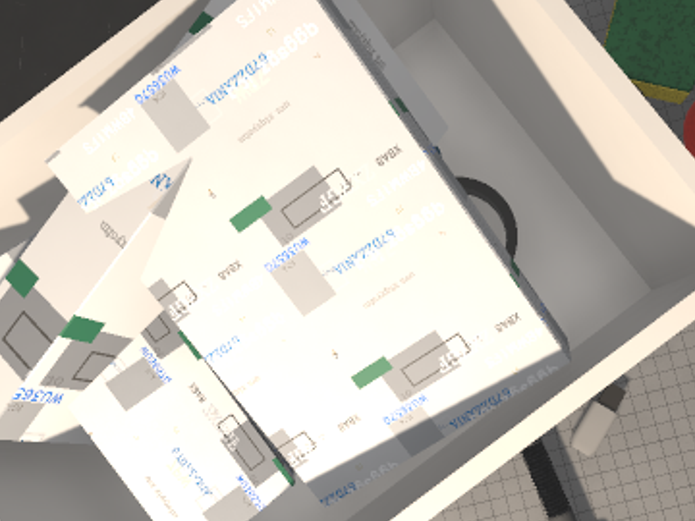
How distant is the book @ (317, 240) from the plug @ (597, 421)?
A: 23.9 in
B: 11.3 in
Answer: B
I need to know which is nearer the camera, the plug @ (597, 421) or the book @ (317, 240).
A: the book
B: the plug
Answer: A
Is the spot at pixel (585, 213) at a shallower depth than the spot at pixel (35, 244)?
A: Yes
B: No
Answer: B
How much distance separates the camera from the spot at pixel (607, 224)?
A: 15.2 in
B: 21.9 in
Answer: B
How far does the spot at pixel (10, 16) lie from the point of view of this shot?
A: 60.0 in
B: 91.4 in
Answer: A
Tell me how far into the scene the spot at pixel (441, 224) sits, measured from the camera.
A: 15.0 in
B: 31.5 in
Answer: A
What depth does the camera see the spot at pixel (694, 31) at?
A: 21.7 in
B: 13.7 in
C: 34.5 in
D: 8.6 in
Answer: A
